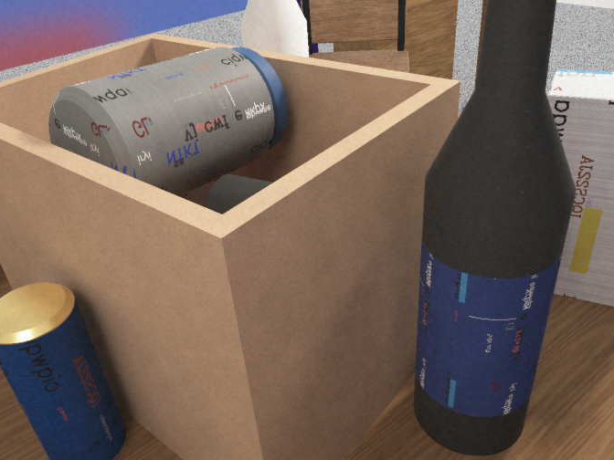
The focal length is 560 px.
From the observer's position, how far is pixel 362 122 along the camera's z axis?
1.264 feet

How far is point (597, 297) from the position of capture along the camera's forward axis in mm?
483

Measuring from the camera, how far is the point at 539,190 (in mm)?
269

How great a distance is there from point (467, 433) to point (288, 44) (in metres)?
0.44

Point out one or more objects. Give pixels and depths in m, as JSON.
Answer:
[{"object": "jar", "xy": [175, 118], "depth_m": 0.327}]

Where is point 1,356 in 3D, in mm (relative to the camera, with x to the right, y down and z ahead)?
(-174, 72, 312)

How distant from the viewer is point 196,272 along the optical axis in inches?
9.45

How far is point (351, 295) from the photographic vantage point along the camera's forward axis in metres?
0.31

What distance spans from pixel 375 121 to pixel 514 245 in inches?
3.72

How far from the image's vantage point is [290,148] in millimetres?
444

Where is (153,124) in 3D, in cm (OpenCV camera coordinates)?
(-8.8, -6.0, 31.6)

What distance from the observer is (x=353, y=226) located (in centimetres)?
29.1

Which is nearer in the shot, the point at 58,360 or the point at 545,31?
the point at 545,31

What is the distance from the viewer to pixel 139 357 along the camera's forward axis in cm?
34.2

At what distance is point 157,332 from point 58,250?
97 millimetres

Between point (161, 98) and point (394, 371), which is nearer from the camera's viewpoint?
point (161, 98)

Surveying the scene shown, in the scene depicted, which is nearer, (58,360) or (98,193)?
(98,193)

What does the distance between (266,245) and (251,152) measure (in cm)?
16.4
